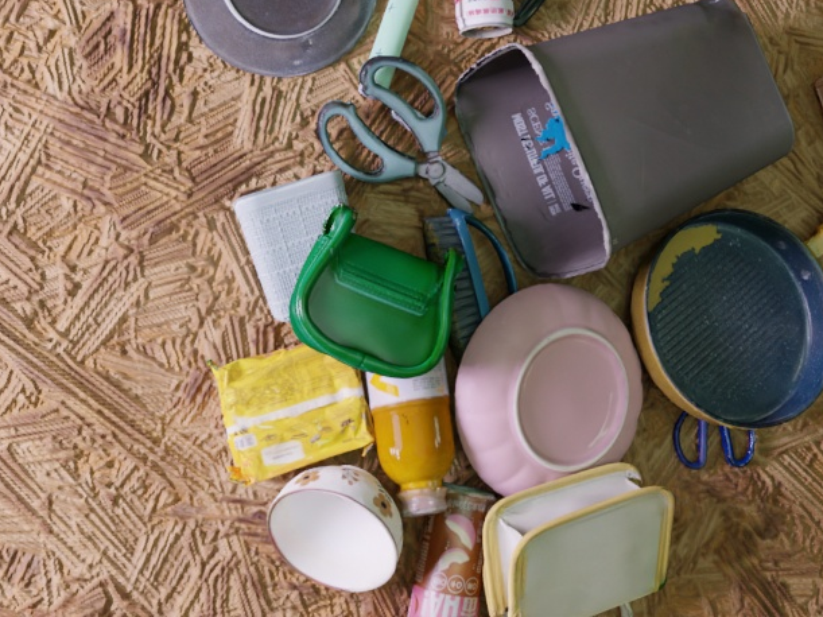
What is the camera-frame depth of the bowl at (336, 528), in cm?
102.3
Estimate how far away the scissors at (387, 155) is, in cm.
110.4
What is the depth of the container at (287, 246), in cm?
105.3
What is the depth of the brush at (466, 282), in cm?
108.9
